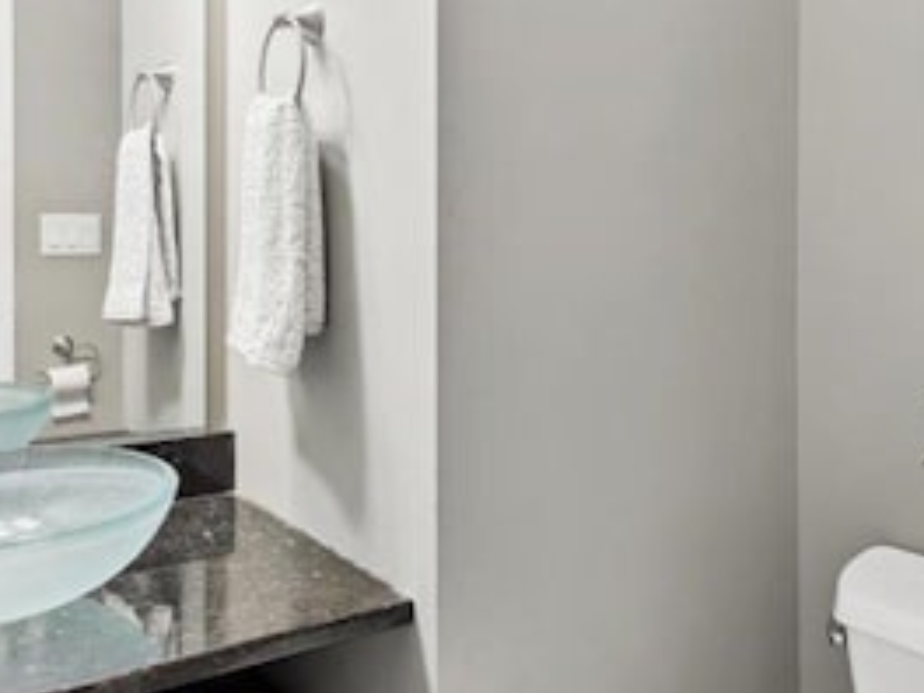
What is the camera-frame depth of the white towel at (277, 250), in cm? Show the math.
Edge pixels: (278, 94), (277, 374)
True size parallel to the image plane: about 39.7 cm
Apparent size = sqrt((278 - 277)^2 + (374 - 94)^2) = 280 px
Focal length: about 980 px
Depth = focal length * true size / apparent size = 980 * 39.7 / 280 = 138.9 cm
